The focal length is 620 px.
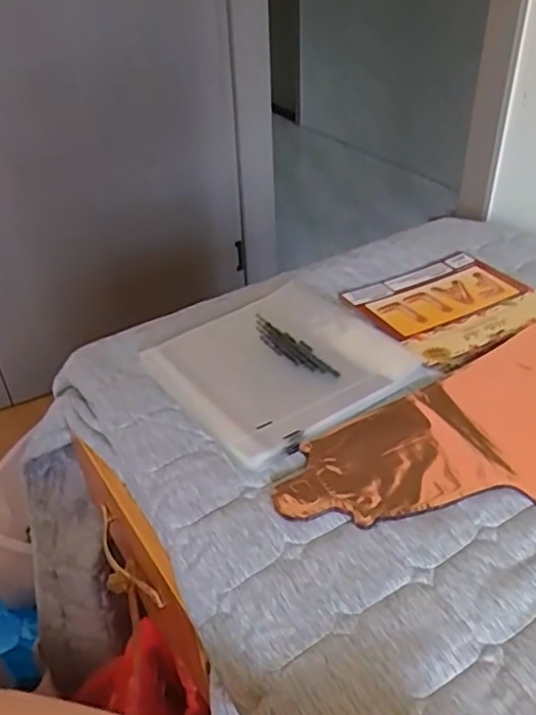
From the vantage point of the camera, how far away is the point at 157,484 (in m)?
0.508

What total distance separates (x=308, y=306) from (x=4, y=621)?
0.868 meters

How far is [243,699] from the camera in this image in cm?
41.0

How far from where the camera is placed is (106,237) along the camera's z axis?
57.24 inches

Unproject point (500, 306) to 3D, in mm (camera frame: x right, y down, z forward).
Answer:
(260, -57, 691)

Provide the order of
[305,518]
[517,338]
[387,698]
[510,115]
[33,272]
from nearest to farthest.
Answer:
[387,698] → [305,518] → [517,338] → [510,115] → [33,272]

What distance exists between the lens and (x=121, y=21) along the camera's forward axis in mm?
746

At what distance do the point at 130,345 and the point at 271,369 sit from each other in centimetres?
14.8

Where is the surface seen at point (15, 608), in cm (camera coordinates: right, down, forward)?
(-46.5, 46.3, 115.8)

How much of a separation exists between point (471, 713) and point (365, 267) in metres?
0.525

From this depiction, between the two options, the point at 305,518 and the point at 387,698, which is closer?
the point at 387,698

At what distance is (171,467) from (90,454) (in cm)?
10.1

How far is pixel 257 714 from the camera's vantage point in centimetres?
39.9

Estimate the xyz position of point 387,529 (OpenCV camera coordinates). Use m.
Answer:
(0.089, 0.129, 0.460)

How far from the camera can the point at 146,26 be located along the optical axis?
789 mm

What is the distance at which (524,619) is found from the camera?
15.85 inches

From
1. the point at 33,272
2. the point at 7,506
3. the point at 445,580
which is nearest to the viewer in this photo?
the point at 445,580

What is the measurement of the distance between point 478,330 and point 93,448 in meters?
0.407

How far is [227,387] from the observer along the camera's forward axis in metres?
0.584

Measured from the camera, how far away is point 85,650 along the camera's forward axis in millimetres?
793

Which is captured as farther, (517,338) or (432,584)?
(517,338)

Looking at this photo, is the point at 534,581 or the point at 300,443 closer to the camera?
the point at 534,581

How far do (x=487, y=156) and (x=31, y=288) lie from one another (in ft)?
3.511
